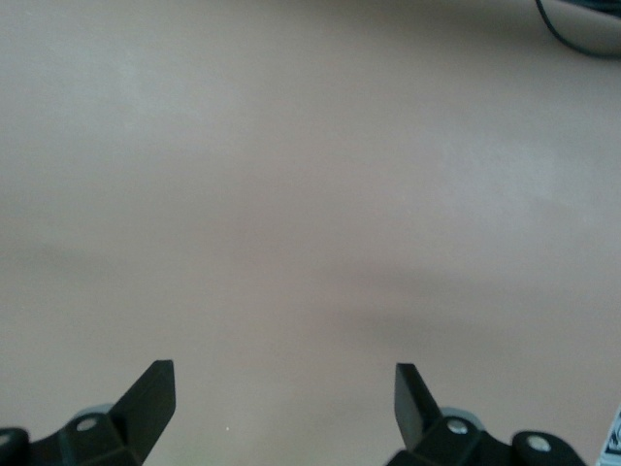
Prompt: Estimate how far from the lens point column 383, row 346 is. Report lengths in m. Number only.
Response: 0.63

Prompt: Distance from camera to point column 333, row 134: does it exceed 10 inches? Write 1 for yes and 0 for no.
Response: 1

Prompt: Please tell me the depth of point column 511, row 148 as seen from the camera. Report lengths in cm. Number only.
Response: 58

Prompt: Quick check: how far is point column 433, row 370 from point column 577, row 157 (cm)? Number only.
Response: 42

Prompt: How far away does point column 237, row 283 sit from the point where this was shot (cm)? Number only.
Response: 60

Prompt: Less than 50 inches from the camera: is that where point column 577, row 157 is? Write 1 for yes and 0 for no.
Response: 1

